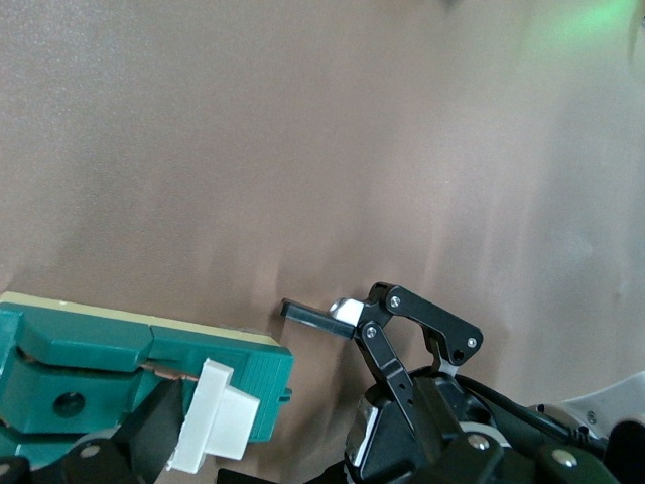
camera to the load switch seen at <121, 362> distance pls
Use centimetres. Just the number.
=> 13.6
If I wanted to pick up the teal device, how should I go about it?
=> Hold it firmly by its solid teal body and avoid pulling on the white part.
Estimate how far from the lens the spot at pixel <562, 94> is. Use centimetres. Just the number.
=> 34.2
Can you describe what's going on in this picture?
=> A black mechanical gripper with jointed fingers reaches in from the bottom edge, over a plain, slightly shiny brownish-grey surface. At the lower left is a teal plastic device with a cream-coloured edge and a white block-shaped part. A faint green glow shows at the upper right.
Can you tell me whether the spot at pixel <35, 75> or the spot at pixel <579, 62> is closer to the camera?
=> spot at pixel <35, 75>
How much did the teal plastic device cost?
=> Can't tell from the photo.
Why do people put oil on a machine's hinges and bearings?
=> Oil reduces friction and wear so the parts move smoothly.
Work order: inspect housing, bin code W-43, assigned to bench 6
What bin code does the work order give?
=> The bin code is W-43.
